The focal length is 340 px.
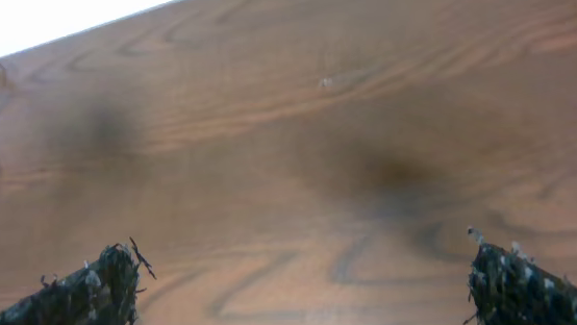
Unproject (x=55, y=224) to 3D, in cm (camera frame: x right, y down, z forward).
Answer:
(-32.6, 8.7, 47.8)

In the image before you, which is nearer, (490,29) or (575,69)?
(575,69)

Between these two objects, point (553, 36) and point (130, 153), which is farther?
point (130, 153)

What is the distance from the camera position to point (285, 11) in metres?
0.560

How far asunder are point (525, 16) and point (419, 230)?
0.332 meters

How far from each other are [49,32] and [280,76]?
0.526 m

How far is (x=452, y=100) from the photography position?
16.02 inches

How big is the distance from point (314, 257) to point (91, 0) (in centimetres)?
63.3

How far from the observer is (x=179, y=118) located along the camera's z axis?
1.676 feet

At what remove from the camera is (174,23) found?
2.037 ft

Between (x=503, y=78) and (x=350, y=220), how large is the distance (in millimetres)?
258

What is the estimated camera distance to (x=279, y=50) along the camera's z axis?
20.57 inches

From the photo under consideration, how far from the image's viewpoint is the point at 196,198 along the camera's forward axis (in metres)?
0.439

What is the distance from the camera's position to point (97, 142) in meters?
0.532

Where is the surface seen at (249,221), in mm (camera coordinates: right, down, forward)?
(-46, 70, 405)

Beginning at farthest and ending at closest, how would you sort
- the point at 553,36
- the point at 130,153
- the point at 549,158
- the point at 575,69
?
the point at 130,153, the point at 553,36, the point at 575,69, the point at 549,158

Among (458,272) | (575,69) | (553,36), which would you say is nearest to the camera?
(458,272)

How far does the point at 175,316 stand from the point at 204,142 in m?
0.222

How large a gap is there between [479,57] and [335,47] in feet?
0.633

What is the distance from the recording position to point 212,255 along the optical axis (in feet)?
1.305

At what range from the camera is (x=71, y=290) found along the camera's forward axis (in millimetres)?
75

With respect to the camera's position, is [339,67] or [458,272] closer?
[458,272]

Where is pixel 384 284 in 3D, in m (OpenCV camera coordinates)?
(0.096, 0.122, 0.336)
